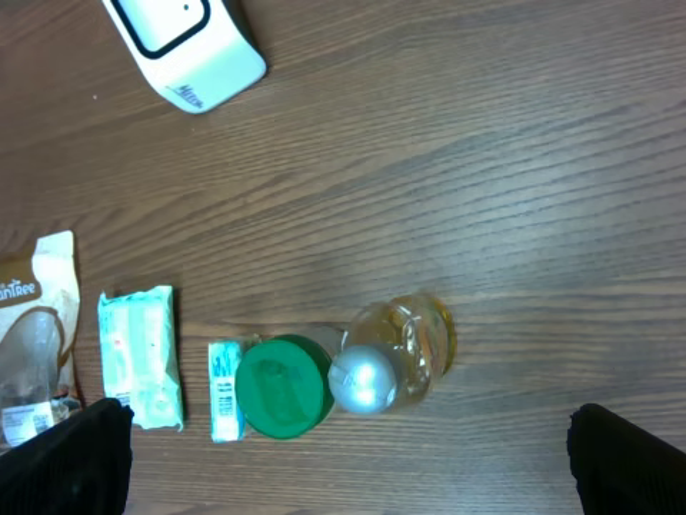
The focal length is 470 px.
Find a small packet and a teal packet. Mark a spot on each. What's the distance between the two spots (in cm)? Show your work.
Small packet: at (225, 351), depth ≈ 35.4 cm
Teal packet: at (135, 315), depth ≈ 41.0 cm
Difference in the image plane ≈ 9.9 cm
Depth difference = 41.0 - 35.4 = 5.6 cm
Distance = sqrt(difference in the image plane^2 + depth difference^2) = sqrt(9.9^2 + 5.6^2) = 11.4 cm
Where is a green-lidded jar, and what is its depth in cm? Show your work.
Position in the image: (285, 398)
Edges: (280, 337), (288, 438)
Apparent size = sqrt((288 - 280)^2 + (438 - 337)^2) = 101 px
Real size ≈ 6.5 cm
Distance = focal length * real size / apparent size = 470 * 6.5 / 101 = 30.2 cm
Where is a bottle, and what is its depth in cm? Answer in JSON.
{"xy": [396, 356], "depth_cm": 21.6}
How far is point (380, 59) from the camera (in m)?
0.38
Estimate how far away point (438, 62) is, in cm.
36.4
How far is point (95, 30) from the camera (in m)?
0.48
